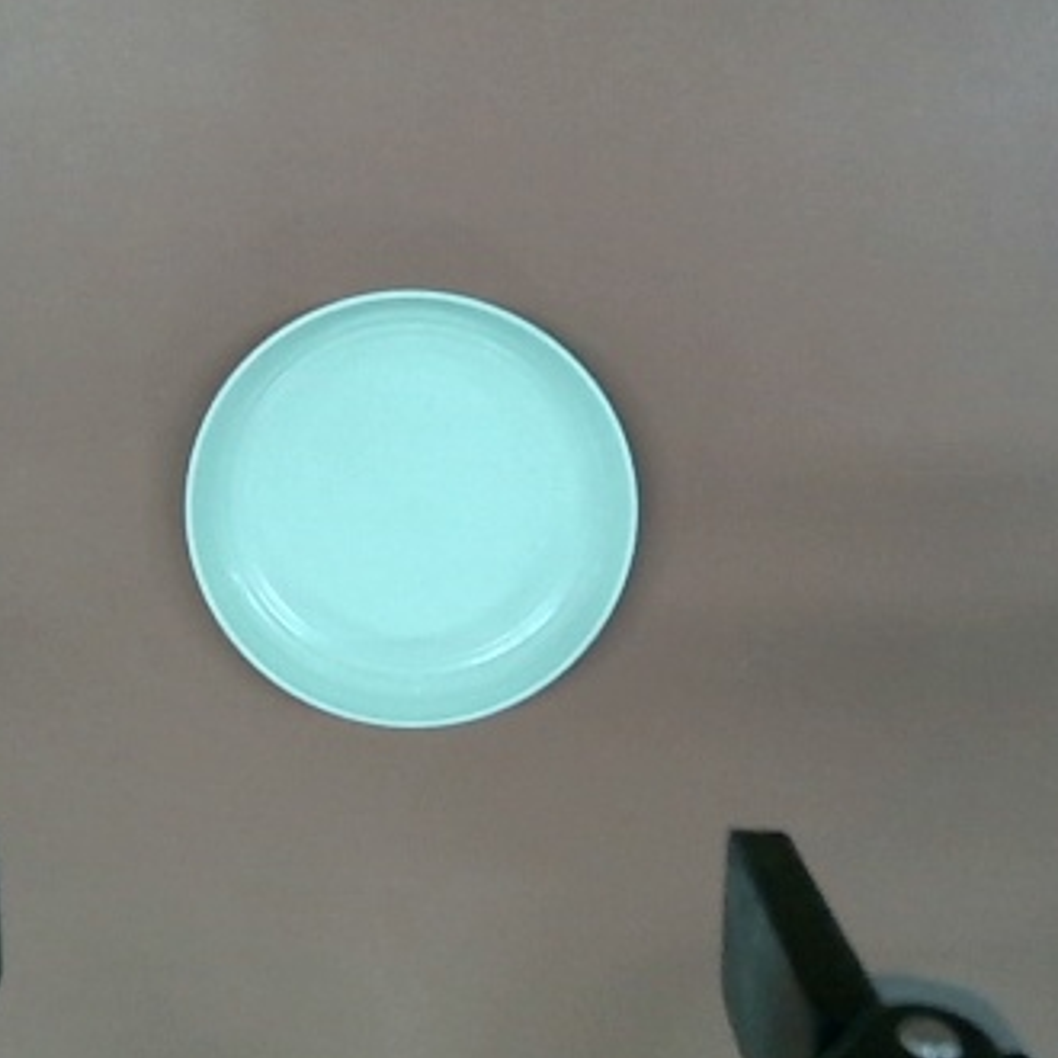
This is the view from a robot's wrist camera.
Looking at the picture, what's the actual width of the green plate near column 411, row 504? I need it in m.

0.200 meters.

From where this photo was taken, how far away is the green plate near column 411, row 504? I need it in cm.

56.8 centimeters.

